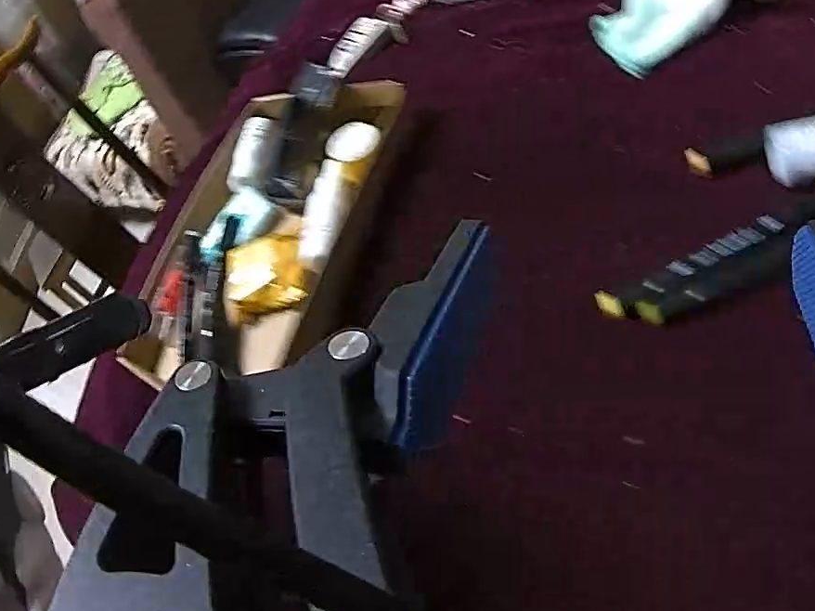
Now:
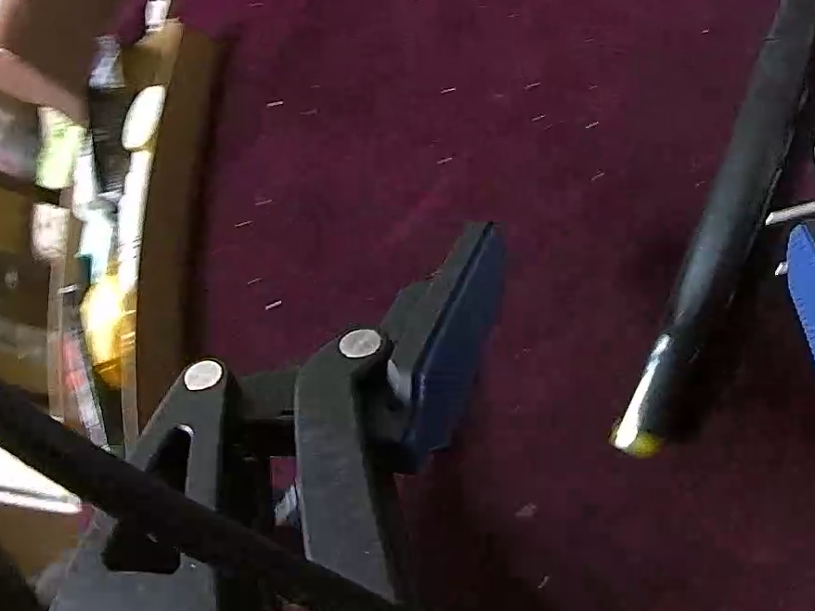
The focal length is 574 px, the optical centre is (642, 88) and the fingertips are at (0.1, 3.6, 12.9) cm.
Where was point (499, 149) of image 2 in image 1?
[641, 279]
